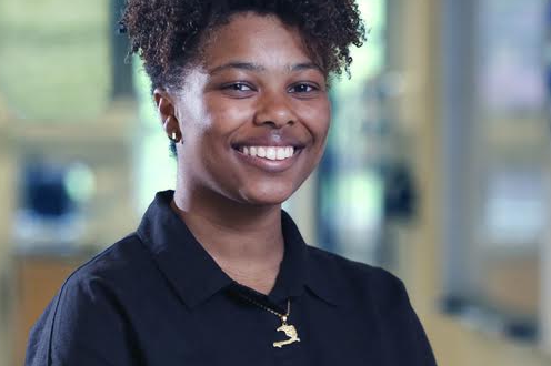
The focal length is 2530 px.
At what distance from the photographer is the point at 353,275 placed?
2.83m

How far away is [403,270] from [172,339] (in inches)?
339

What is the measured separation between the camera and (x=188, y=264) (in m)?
2.63

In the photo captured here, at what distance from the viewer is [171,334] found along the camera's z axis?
8.39 feet

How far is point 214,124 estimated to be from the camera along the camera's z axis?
103 inches

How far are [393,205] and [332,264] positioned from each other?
775 centimetres

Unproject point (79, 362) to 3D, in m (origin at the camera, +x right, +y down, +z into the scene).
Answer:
(-0.19, 0.18, 2.51)

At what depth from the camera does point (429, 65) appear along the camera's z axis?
32.9 ft

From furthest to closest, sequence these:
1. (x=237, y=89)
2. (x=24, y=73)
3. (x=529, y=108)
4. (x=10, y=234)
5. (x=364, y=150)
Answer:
(x=24, y=73) > (x=10, y=234) > (x=364, y=150) > (x=529, y=108) > (x=237, y=89)

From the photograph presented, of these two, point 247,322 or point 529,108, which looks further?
point 529,108

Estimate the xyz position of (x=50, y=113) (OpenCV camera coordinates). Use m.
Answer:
(-1.68, -0.52, 18.95)

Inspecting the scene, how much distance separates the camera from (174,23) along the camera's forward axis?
8.69 ft

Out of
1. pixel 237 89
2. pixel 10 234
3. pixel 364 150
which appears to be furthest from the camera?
pixel 10 234

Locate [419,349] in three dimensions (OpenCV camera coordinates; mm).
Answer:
(160, 186, 2811)

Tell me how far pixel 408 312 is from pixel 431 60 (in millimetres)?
7190

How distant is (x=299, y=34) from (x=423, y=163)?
24.5ft

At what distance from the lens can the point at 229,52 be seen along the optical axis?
2.61 meters

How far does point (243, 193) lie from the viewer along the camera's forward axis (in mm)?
2635

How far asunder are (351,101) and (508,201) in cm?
473

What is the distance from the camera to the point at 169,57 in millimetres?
2676

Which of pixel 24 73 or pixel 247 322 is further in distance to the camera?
pixel 24 73

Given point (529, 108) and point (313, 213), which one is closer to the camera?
point (529, 108)

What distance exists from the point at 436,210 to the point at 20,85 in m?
9.27
